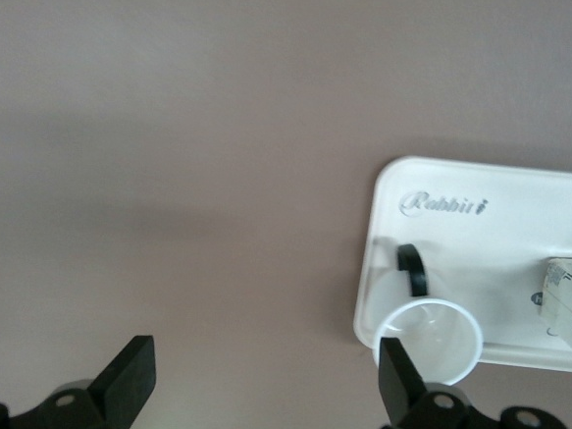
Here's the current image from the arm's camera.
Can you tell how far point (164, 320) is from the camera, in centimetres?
45.3 cm
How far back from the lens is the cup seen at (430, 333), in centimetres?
42.6 cm
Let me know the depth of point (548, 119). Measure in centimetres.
36.2 cm
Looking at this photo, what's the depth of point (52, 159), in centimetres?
40.8 cm
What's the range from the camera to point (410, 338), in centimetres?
42.9 cm
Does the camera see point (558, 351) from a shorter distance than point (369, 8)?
no
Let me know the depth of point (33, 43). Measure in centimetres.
37.7 cm
